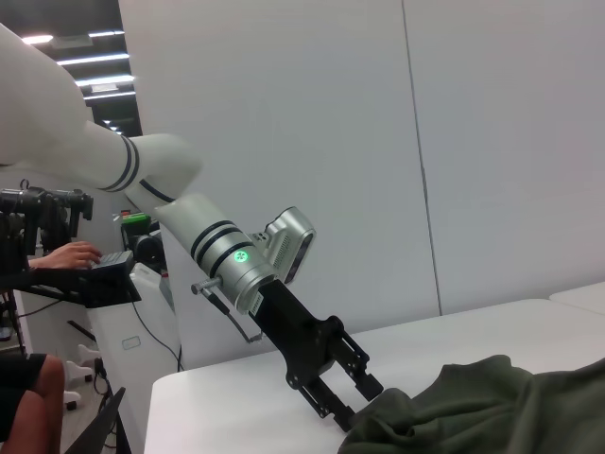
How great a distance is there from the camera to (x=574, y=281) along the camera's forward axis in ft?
3.126

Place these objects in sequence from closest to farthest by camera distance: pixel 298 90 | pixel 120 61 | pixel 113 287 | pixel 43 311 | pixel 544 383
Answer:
pixel 544 383 < pixel 298 90 < pixel 113 287 < pixel 43 311 < pixel 120 61

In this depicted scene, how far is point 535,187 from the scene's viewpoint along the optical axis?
92.7 cm

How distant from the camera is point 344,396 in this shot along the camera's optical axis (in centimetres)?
63.3

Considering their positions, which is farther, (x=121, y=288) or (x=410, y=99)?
(x=121, y=288)

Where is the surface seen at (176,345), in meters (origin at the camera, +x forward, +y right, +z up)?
(1.699, -0.390, -0.343)

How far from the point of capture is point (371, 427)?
1.516 feet

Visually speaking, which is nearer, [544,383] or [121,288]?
[544,383]

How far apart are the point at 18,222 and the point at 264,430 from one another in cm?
121.0

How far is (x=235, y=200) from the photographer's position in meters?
0.829

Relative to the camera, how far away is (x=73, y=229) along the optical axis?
2.041m

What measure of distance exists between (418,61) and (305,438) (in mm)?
578

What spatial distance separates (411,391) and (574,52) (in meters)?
0.631

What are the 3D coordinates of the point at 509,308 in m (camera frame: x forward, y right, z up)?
(0.873, 0.304, -0.120)

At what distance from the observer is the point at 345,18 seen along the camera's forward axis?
32.82 inches

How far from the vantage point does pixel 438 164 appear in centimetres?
89.0

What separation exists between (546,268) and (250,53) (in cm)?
57.9

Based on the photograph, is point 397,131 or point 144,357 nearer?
point 397,131

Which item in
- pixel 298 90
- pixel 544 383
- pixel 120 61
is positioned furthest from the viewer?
pixel 120 61

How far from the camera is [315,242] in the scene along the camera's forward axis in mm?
859

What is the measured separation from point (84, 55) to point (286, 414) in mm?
5684

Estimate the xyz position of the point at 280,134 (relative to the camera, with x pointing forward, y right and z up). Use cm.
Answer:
(83.2, -4.1, 13.8)

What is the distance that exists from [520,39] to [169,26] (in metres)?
0.530
